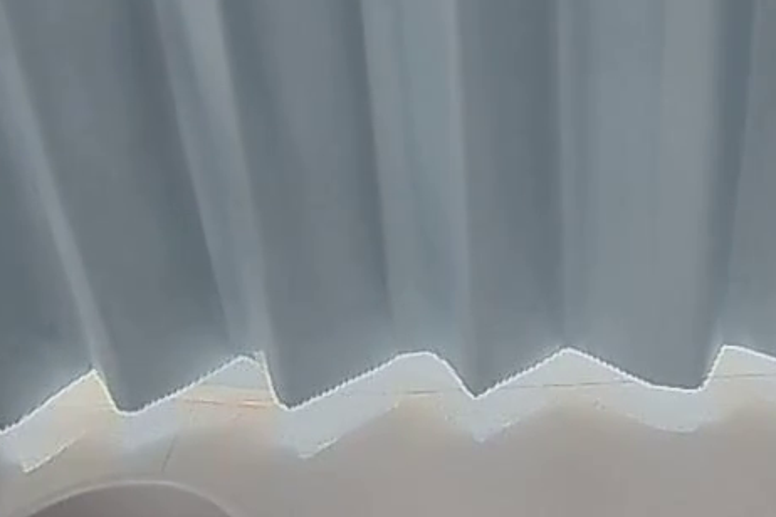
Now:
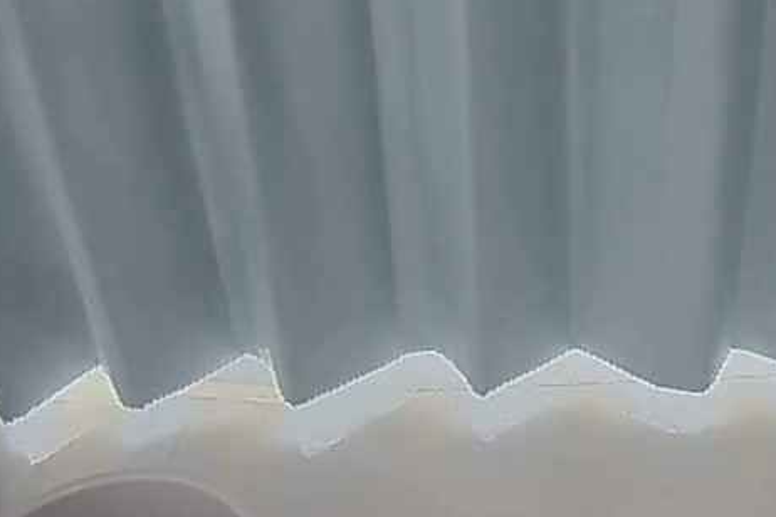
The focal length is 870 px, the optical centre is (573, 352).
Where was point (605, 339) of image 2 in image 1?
[599, 339]
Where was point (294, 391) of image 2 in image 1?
[289, 394]
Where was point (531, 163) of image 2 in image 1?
[522, 164]
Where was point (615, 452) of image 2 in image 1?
[609, 451]
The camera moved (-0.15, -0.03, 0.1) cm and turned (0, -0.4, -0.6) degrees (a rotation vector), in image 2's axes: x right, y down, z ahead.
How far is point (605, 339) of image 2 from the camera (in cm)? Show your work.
Match in image 1: (599, 339)
Lens distortion: small
With the camera's turn undone = (599, 339) rotated by (0, 0.4, 0.6) degrees = (605, 339)
Parallax in x = 605 - 605 = 0 px, too small to triangulate
Depth ≈ 95.8 cm
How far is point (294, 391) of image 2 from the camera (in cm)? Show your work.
Match in image 1: (289, 394)
Lens distortion: small
With the camera's turn undone = (289, 394) rotated by (0, 0.4, 0.6) degrees = (295, 391)
Parallax in x = 295 - 294 = 1 px, too small to triangulate
Depth ≈ 91.8 cm
